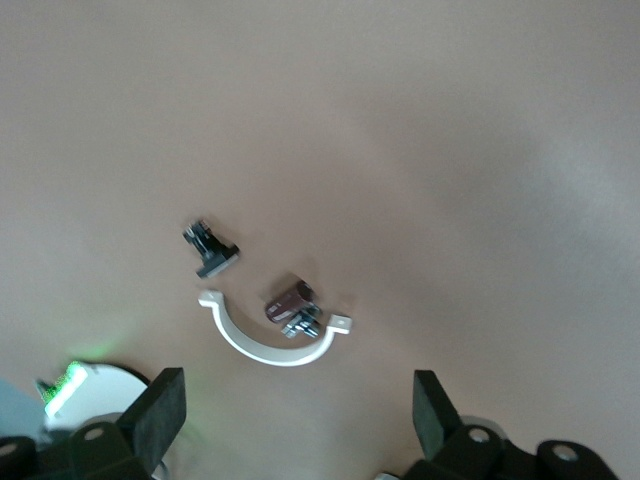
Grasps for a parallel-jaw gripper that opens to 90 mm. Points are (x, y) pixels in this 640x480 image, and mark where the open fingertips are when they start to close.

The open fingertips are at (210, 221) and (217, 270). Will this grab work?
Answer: No

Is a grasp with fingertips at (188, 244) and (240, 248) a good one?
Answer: Yes

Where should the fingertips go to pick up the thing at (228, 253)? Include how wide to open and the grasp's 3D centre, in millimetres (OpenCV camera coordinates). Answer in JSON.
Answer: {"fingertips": [[181, 224], [238, 265]], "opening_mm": 85, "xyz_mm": [-139, 2, 477]}

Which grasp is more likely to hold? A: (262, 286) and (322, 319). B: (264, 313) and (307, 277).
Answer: B

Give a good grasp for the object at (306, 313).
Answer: [[275, 327], [306, 282]]

